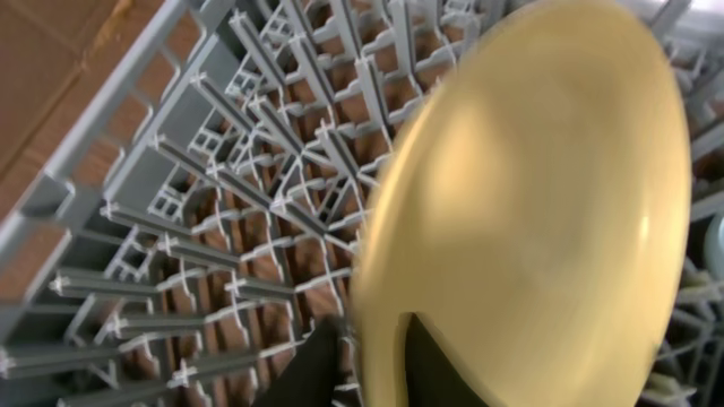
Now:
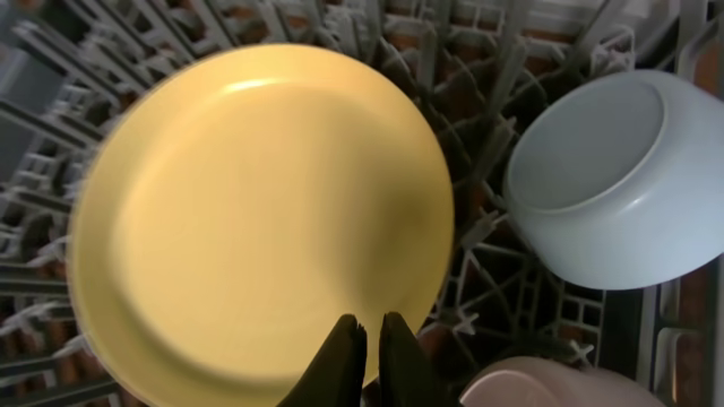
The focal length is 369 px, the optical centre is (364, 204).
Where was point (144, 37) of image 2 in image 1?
[314, 32]
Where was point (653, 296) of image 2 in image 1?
out of view
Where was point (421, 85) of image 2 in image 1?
hidden
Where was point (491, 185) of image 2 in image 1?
hidden
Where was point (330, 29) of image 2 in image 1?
hidden
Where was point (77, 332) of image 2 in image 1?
[223, 303]
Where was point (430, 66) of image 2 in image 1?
hidden
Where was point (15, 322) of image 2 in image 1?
[175, 282]
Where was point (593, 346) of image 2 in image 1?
out of view
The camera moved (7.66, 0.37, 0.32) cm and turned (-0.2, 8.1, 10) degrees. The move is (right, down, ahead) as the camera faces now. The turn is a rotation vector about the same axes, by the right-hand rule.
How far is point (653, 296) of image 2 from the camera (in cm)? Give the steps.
Same point in image 1: out of view, so can't triangulate
Depth by eye ≈ 19.7 cm
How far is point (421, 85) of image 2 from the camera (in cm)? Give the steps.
Same point in image 1: hidden, so can't triangulate
Depth by eye ≈ 28.7 cm
